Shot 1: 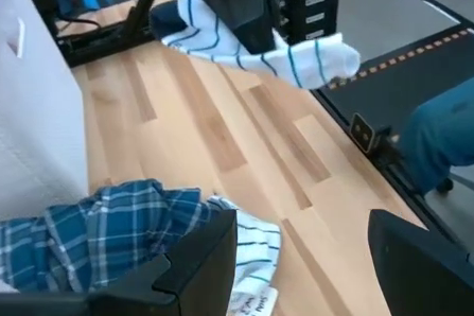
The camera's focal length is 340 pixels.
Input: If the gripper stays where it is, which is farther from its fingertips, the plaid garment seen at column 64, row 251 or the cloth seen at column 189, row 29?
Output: The plaid garment
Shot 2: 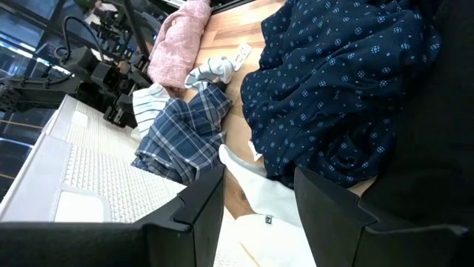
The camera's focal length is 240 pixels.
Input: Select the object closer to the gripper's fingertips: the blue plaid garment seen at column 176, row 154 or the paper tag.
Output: The blue plaid garment
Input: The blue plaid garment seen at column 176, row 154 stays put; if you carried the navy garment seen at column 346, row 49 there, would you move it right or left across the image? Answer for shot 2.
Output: Left
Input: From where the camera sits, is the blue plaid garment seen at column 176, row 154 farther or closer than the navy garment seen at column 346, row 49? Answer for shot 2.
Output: Farther
